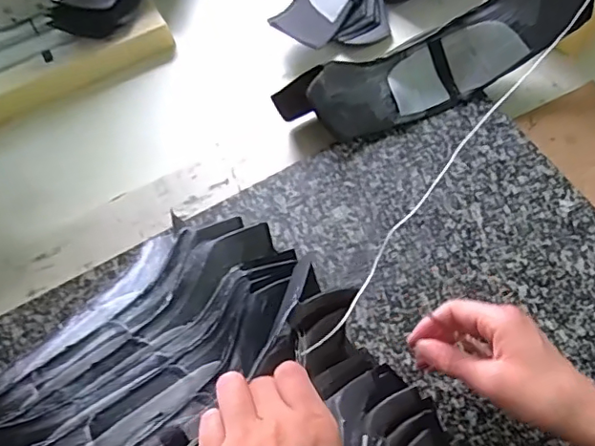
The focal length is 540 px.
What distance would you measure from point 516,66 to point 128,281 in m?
0.432

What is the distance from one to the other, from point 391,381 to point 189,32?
0.530 m

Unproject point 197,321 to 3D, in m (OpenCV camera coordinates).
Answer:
(-0.072, 0.073, 0.402)

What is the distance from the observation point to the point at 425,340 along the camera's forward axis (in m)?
0.388

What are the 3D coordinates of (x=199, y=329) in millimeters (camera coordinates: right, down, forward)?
(-70, 79, 397)

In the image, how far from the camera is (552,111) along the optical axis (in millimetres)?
578

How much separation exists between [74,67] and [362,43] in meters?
0.347

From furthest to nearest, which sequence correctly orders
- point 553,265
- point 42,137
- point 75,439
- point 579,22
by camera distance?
point 42,137 > point 579,22 > point 553,265 > point 75,439

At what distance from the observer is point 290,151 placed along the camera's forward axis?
23.54 inches

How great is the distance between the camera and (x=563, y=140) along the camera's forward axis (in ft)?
1.823

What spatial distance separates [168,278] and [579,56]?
1.656 feet

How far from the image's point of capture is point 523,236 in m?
0.489

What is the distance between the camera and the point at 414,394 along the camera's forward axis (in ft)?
1.239

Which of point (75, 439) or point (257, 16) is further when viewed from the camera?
point (257, 16)

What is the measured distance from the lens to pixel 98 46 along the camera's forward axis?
2.316 ft

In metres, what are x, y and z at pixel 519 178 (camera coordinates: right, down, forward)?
(0.219, -0.044, 0.522)

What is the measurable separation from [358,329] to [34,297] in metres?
0.309

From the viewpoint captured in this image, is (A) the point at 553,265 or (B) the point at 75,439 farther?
(A) the point at 553,265

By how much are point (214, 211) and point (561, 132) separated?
0.370 meters

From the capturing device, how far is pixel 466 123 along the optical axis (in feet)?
1.846

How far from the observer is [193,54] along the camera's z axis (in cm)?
72.7

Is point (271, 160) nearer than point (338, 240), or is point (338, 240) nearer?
point (338, 240)

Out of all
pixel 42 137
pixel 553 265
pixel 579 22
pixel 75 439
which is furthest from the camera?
pixel 42 137
